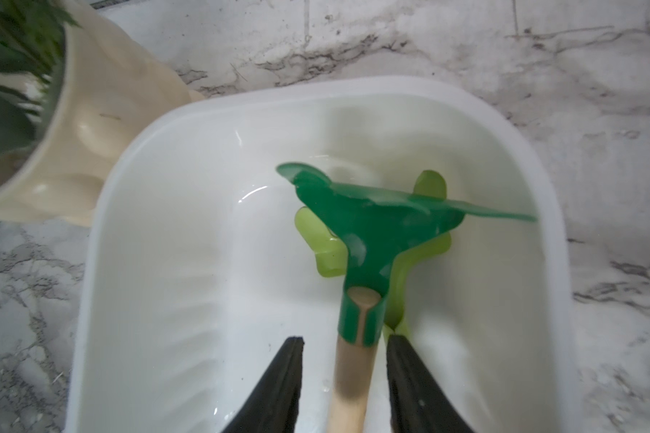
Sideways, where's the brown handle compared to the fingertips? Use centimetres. Best guess: 0.6 centimeters to the right.
